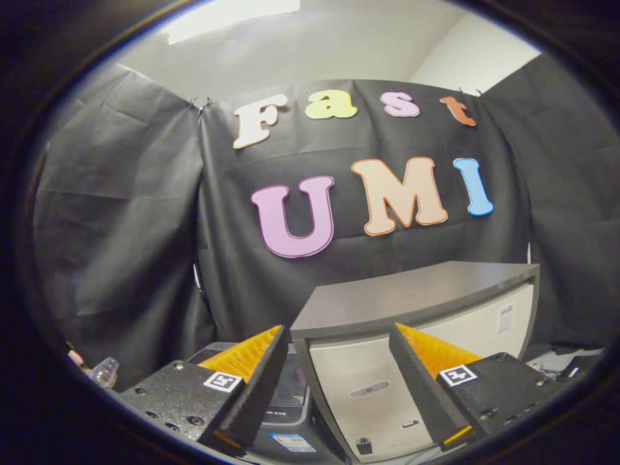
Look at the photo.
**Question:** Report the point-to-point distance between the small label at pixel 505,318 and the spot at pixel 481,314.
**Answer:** around 6.2 cm

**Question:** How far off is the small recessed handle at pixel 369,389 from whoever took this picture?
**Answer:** around 17.9 cm

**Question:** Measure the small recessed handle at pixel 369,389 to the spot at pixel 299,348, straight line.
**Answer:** around 10.9 cm

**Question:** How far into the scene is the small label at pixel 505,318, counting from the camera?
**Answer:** around 17.4 cm

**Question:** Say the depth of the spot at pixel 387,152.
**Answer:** around 71.4 cm

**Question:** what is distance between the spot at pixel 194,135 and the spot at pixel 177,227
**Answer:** around 50.5 cm

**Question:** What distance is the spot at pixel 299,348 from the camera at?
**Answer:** around 19.3 cm

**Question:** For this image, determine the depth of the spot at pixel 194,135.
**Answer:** around 77.3 cm

